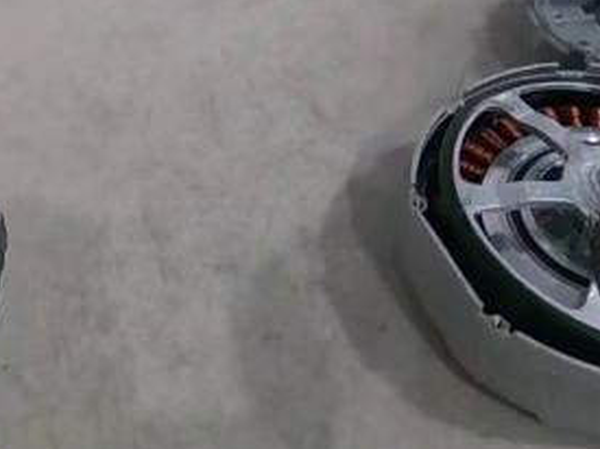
The front-to-back separation from the surface at <540, 380> back to the surface at <217, 229> is 4.5 cm.
Along the camera's viewing axis, the spoked rotor at <529, 192> is 18.9 cm out.
Measured in 3D, the distance from the surface at <81, 293> to the spoked rotor at <529, 192> is 10.8 cm.
A straight line from the surface at <103, 251> to the surface at <223, 349> would be 4.2 cm long.
The range from the camera to the surface at <138, 273> is 21.5 cm.
Along the camera's viewing axis, the surface at <12, 371> is 19.7 cm out.
